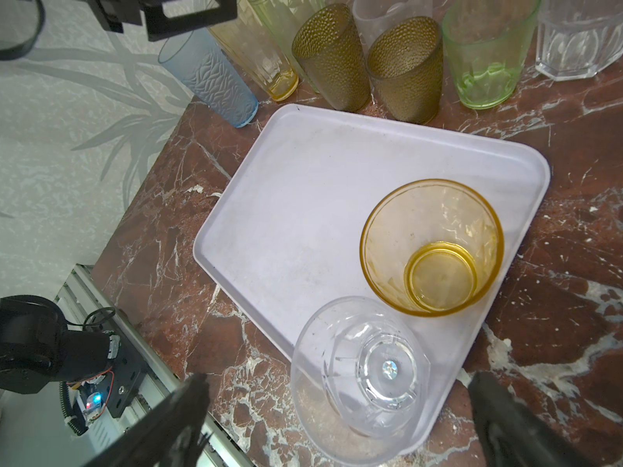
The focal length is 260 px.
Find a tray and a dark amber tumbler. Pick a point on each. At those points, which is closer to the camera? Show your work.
Tray: at (326, 161), depth ≈ 35.5 cm
Dark amber tumbler: at (396, 78), depth ≈ 24.6 cm
Compare the depths: 24.6 < 35.5
Closer: dark amber tumbler
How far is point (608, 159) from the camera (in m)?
0.215
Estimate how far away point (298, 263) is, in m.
0.315
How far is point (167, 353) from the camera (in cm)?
36.5
